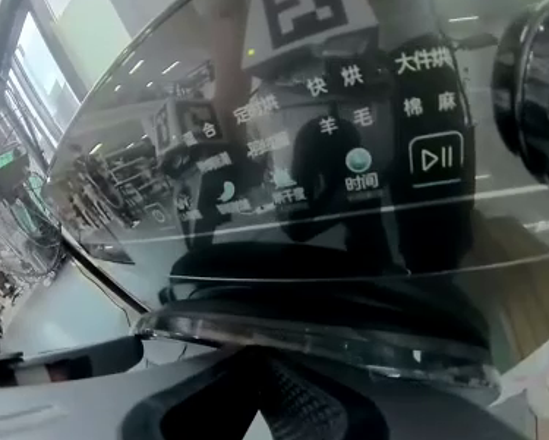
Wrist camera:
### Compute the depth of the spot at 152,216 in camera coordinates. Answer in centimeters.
12.5 cm.

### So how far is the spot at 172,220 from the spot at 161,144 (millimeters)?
48 mm.

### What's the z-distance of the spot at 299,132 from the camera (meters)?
0.071 m.

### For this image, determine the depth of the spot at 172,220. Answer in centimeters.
12.1 cm.

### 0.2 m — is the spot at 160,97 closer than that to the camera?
Yes.

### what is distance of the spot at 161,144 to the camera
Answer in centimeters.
8.9 cm.

